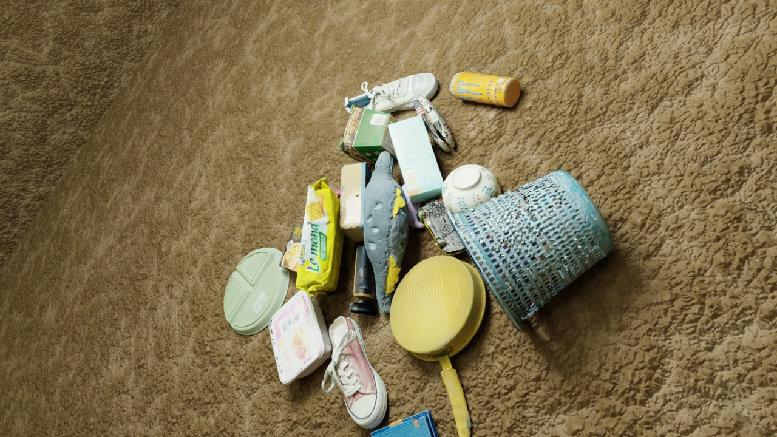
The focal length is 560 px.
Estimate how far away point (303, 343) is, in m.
1.176
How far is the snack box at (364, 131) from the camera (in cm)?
127.3
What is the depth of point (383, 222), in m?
1.081
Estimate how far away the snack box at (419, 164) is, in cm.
115.5
